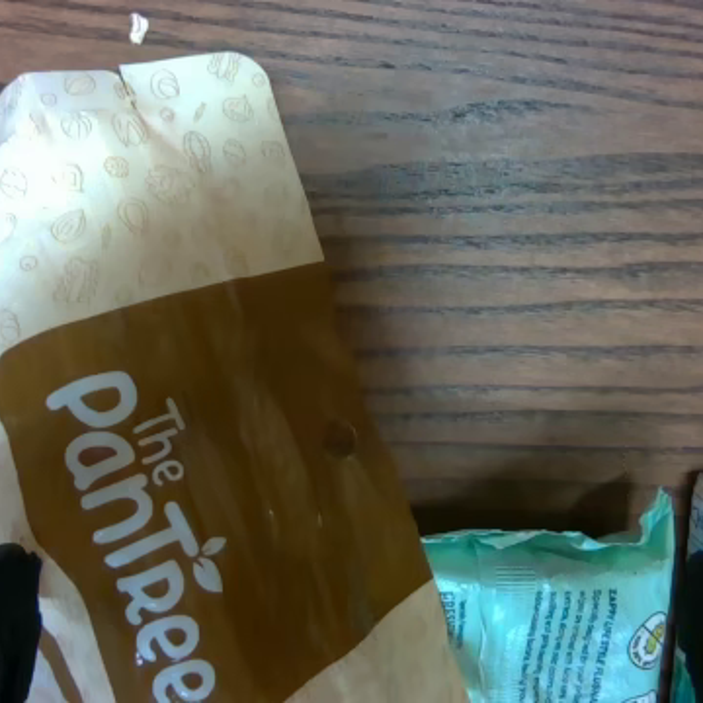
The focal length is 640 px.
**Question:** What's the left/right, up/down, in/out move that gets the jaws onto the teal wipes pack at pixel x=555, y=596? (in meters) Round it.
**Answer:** 0.04 m to the right / 0.03 m down / 0.03 m forward

